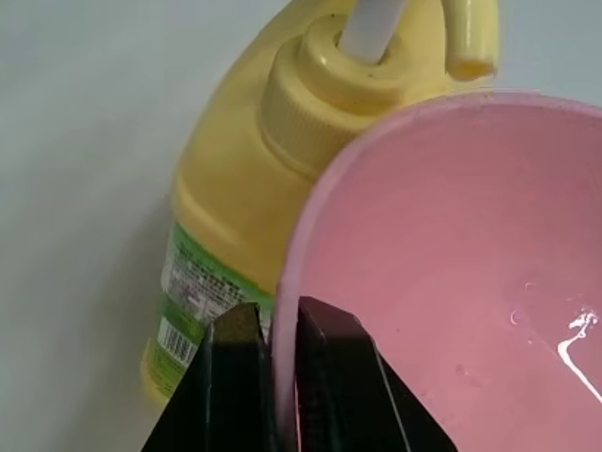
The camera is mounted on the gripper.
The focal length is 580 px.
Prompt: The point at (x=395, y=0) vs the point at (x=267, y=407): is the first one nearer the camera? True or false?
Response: false

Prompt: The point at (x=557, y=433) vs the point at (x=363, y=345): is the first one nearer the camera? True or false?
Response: false

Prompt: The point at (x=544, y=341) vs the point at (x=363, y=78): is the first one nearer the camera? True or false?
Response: false

